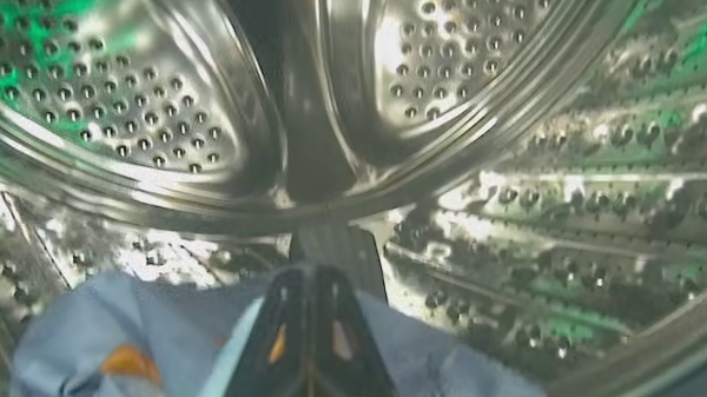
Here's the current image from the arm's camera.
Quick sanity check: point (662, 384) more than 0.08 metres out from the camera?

Yes

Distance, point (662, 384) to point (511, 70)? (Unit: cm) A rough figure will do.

23 centimetres

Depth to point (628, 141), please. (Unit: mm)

290 millimetres

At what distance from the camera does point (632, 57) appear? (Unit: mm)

303 millimetres

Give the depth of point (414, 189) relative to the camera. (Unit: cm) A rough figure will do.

38 centimetres

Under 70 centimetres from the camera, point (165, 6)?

Yes

